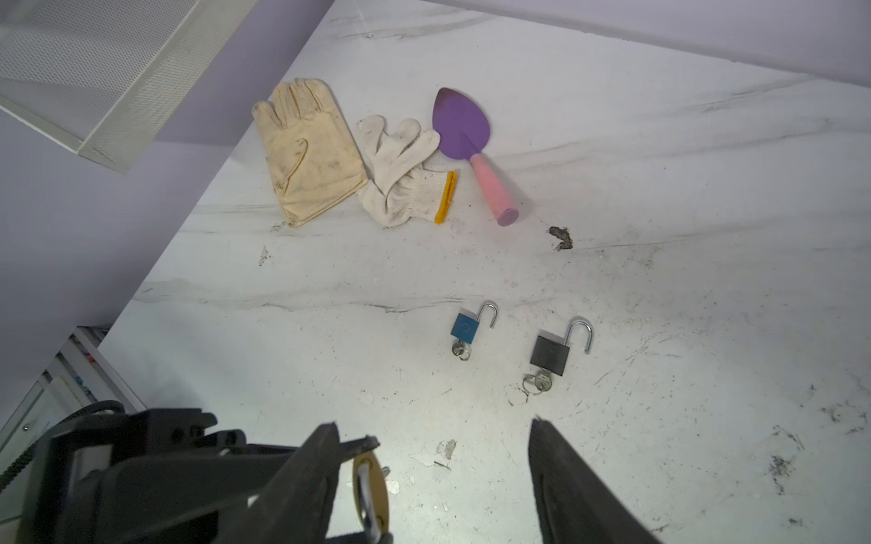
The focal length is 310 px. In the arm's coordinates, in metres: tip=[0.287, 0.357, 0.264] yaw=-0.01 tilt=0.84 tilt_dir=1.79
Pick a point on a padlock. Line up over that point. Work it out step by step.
Padlock: pixel (464, 329)
Going straight down, the gripper lands at: (484, 397)
Gap right in the picture: about -0.017 m
Gap up in the picture: about 0.065 m
Picture right, in the arm's axes = (cos(yaw), sin(yaw)) = (cos(-0.01), sin(-0.01)) = (1.000, -0.010)
Picture up, in the arm's axes = (-sin(yaw), cos(yaw)) = (0.010, 1.000)
Move = gap right * picture right + gap up * picture up = -0.017 * (1.000, -0.010) + 0.065 * (0.010, 1.000) = (-0.016, 0.065) m
New position = tip + move = (0.287, 0.357) + (-0.016, 0.065) = (0.271, 0.422) m
Distance to move = sqrt((-0.016)^2 + 0.065^2) = 0.067 m
Lined up to begin with (within 0.02 m)? 0.067 >= 0.02, so no
